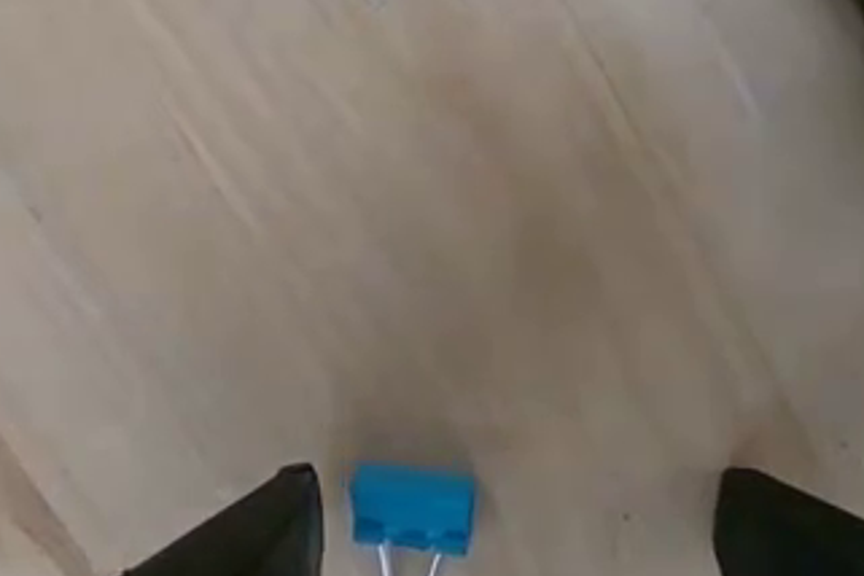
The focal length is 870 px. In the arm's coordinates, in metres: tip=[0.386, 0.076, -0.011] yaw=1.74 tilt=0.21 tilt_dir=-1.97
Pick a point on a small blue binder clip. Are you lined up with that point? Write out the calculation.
Small blue binder clip: pixel (415, 504)
Spot straight below the gripper: (519, 496)
Offset right in the picture ≈ -0.012 m
Offset up in the picture ≈ -0.001 m
Picture right, in the arm's axes = (cos(yaw), sin(yaw)) = (cos(1.74), sin(1.74)) = (-0.168, 0.986)
Picture up, in the arm's axes = (-sin(yaw), cos(yaw)) = (-0.986, -0.168)
Move = offset right · picture right + offset up · picture up = -0.012 · (-0.168, 0.986) + (-0.001) · (-0.986, -0.168) = (0.003, -0.012) m
Goal = tip + move = (0.386, 0.076) + (0.003, -0.012) = (0.389, 0.064) m
Distance to move = √(0.003² + (-0.012)²) = 0.012 m
Lined up (within 0.02 m)? 0.012 < 0.02, so yes
